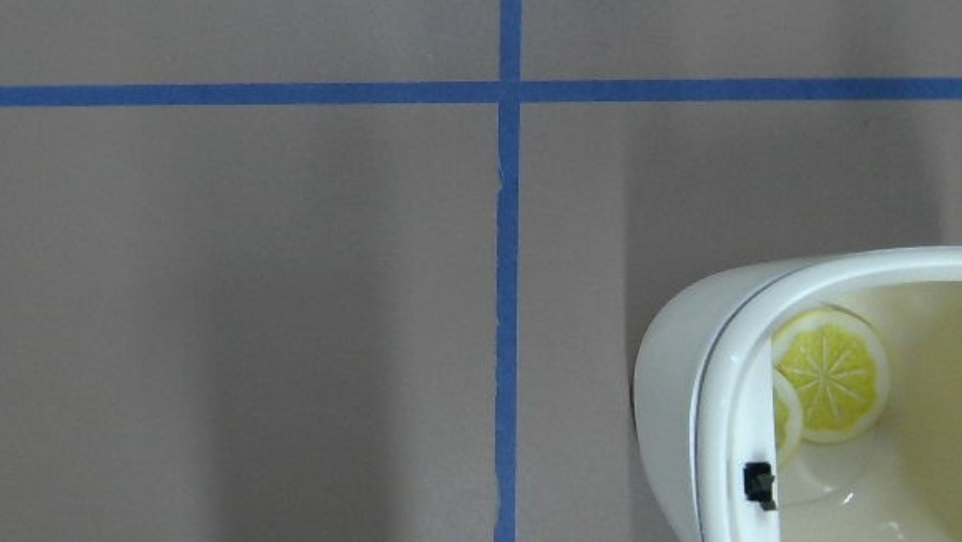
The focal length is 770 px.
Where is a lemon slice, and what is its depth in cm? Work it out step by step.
Pixel: (831, 356)
Endpoints: (794, 389), (884, 353)
Size in the image = √((884 − 794)² + (389 − 353)²) = 97 px
Actual size ≈ 4.3 cm
Distance from the camera = focal length × actual size / size in the image = 770 × 4.3 / 97 = 34.1 cm
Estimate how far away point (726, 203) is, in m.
0.358
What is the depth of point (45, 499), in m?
0.379
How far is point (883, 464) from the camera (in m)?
0.350
